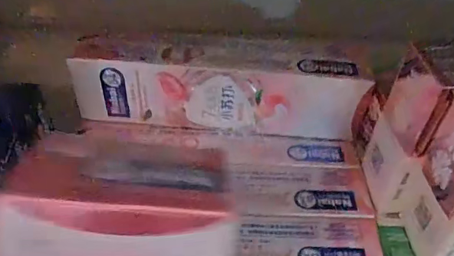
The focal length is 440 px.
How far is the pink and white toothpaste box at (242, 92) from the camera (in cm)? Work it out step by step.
Opposite edges: (66, 64), (381, 100)
Real size ≈ 23.5 cm
Size in the image = √((381 - 66)² + (100 - 64)²) = 317 px
Depth = focal length × real size / size in the image = 440 × 23.5 / 317 = 32.6 cm
